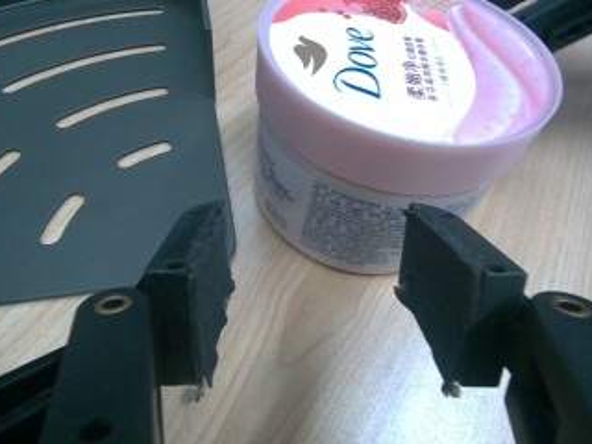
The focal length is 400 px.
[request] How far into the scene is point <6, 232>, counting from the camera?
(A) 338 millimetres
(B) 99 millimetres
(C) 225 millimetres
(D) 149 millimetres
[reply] (D) 149 millimetres
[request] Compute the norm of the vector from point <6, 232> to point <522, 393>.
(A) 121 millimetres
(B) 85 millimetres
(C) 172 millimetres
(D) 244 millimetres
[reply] (C) 172 millimetres
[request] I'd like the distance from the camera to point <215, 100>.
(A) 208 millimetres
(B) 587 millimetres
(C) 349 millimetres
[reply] (A) 208 millimetres
